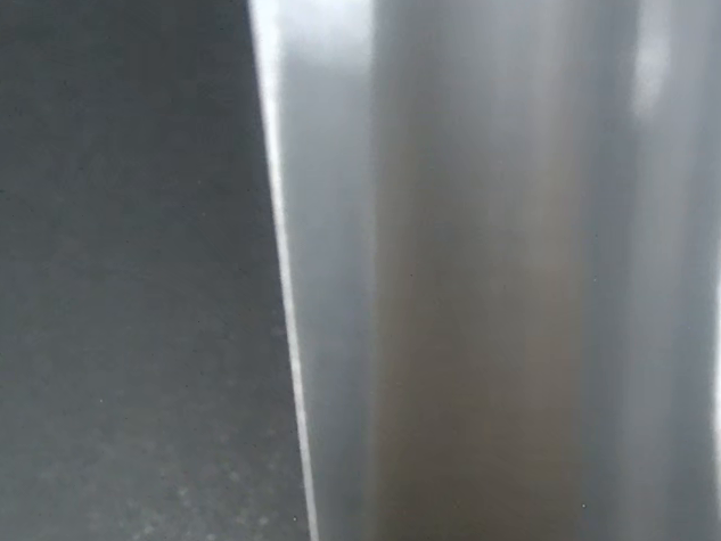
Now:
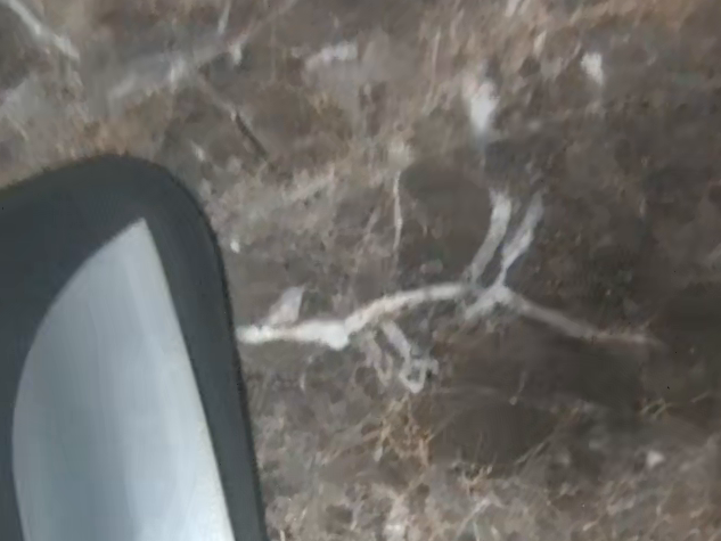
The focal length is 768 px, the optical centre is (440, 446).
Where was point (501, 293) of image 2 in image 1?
out of view
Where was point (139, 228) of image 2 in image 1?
out of view
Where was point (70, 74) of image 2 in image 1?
out of view
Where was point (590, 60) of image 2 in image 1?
out of view
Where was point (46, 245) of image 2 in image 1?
out of view
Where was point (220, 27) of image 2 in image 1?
out of view
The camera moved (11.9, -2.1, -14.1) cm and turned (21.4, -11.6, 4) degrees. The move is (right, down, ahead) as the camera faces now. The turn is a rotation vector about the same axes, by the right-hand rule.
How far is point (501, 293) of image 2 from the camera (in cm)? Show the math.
Same point in image 1: out of view, so can't triangulate
Depth ≈ 19.4 cm
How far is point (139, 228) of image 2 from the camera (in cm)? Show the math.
Same point in image 1: out of view, so can't triangulate
Depth ≈ 21.1 cm
